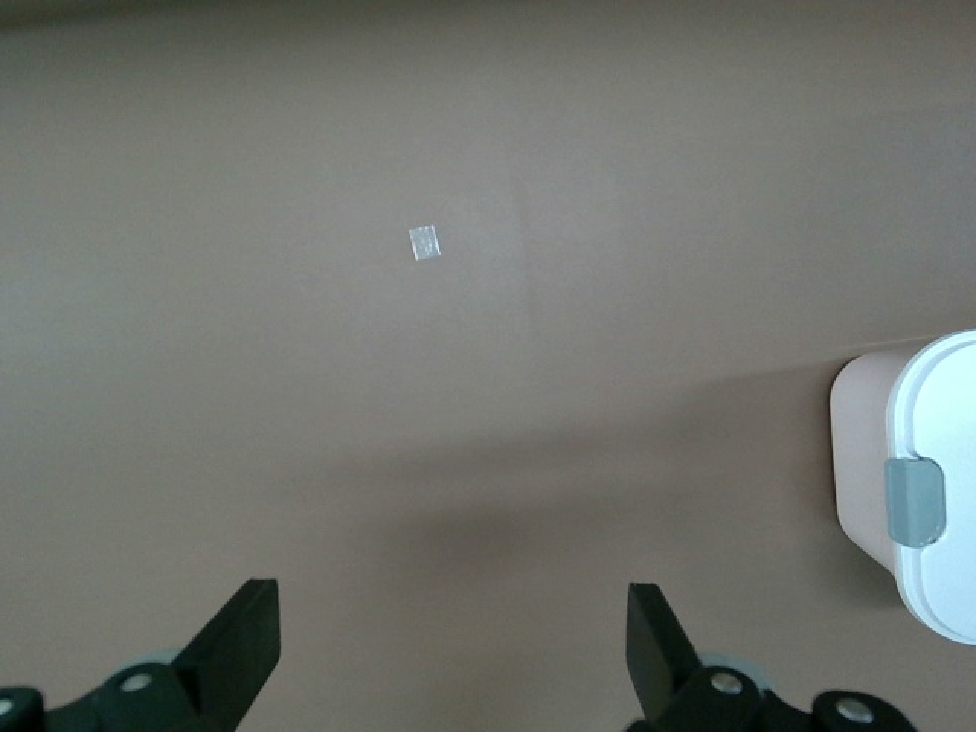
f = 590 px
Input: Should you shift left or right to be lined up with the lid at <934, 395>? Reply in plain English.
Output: For alignment with the lid at <934, 395>, the direction of travel is right.
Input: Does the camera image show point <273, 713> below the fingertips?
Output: Yes.
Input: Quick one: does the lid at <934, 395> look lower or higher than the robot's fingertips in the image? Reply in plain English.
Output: In the image, the lid at <934, 395> appears higher than the robot's fingertips.
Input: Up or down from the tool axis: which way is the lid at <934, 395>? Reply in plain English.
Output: For pointing at the lid at <934, 395>, the required vertical shift in the gripper's frame is up.
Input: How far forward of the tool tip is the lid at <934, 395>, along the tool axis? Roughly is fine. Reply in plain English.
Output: Along where the gripper points, the separation between its tips and the lid at <934, 395> is 10 inches.
